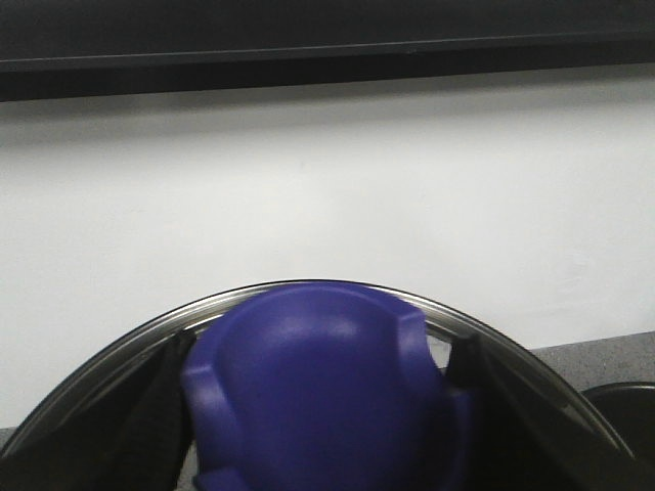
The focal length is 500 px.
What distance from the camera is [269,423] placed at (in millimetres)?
95

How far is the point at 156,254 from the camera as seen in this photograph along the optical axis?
40.3 cm

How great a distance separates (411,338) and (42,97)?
0.263 metres

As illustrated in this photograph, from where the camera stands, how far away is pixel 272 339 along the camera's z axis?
10.8 centimetres

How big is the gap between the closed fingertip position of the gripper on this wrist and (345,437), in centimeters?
2.2

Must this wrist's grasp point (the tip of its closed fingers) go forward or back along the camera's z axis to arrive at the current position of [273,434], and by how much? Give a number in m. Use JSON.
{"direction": "back", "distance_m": 0.022}

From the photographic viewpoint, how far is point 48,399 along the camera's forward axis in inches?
5.75

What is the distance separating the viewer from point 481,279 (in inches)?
18.88

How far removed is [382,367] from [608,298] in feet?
1.634

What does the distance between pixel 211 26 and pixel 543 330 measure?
435mm

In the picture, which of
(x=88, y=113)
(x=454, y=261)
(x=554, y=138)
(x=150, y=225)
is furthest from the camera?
(x=454, y=261)

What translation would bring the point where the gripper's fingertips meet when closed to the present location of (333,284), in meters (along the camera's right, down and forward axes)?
(0.002, -0.019, 0.000)

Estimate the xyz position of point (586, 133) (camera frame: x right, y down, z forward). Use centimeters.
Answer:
(21.6, -7.7, 42.6)

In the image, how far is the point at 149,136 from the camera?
1.176 feet

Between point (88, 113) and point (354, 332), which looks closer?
point (354, 332)

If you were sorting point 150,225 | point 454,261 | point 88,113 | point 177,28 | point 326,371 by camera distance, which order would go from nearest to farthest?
point 326,371
point 177,28
point 88,113
point 150,225
point 454,261

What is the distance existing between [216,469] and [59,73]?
253mm

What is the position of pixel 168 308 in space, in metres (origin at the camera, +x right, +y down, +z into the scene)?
(-0.135, 0.071, 0.429)

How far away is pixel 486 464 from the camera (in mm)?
91

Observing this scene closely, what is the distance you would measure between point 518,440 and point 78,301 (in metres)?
0.406

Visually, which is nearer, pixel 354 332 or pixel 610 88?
pixel 354 332

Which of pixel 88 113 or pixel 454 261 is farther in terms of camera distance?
pixel 454 261

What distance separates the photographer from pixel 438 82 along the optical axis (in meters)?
0.382

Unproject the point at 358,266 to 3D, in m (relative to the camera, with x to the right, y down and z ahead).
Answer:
(0.027, 0.037, 0.448)

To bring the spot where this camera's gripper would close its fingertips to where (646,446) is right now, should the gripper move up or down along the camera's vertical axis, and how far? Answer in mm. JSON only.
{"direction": "down", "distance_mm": 104}

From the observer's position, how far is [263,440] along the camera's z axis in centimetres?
9.3

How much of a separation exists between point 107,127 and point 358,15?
18.6 centimetres
